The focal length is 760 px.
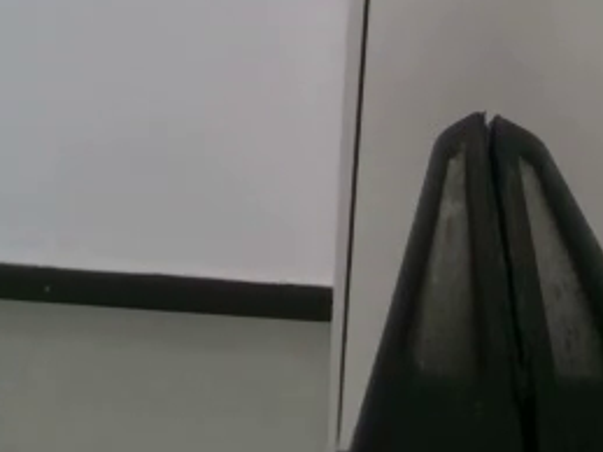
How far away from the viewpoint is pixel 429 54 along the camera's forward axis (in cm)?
49.0

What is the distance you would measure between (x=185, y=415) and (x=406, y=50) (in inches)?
30.34

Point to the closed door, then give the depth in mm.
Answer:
(545, 96), 506 mm

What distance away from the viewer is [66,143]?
1.018 meters

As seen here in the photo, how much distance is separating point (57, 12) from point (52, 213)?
32.2cm

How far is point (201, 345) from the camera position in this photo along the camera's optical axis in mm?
1192

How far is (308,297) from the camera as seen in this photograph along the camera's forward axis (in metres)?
1.177

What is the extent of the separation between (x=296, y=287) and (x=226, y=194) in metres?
0.200

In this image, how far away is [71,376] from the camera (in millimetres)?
1168

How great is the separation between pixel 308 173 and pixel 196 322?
34.5 cm

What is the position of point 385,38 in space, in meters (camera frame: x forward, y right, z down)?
(0.483, 0.054, -0.121)

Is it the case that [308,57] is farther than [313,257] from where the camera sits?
No

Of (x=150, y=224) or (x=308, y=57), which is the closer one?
(x=308, y=57)

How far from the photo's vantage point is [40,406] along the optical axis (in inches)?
44.93

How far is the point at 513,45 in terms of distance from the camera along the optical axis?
0.480m

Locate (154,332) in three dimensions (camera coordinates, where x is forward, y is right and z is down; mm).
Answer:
(1212, -214, 156)

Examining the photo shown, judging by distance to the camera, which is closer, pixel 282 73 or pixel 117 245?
pixel 282 73

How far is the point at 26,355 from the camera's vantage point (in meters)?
1.194
